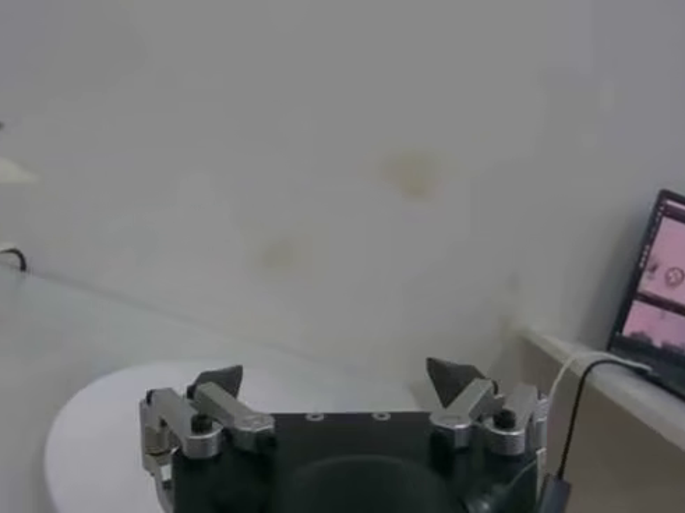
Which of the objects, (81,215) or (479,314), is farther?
(479,314)

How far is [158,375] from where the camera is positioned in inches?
17.94

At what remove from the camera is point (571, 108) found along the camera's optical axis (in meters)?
0.691

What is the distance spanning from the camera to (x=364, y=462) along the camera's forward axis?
5.44 inches

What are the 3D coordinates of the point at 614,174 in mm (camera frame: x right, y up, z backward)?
(408, 122, -713)

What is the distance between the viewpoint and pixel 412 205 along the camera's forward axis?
0.691 meters

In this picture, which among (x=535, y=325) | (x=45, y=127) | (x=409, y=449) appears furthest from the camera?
(x=535, y=325)

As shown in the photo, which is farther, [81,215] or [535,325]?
[535,325]

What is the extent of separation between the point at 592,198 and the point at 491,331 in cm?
25.1

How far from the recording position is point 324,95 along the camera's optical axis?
65.7 centimetres

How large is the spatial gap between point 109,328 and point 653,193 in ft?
2.657

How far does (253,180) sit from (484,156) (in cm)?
34.1

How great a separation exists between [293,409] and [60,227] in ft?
1.438

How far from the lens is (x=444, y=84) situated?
0.669 meters

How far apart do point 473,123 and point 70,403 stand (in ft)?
1.999

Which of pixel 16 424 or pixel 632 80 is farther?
pixel 632 80

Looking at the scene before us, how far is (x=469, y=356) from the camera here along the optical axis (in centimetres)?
73.7

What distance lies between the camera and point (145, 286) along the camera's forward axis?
2.208 ft

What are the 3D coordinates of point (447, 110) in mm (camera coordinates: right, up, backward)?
(150, 210, -675)

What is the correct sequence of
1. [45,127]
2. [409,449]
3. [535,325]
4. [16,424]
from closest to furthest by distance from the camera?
1. [409,449]
2. [16,424]
3. [45,127]
4. [535,325]

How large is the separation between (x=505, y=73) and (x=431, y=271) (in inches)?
11.94

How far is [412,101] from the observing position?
66.8cm

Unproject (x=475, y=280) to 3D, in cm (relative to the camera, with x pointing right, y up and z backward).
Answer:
(20.2, -3.8, -71.8)
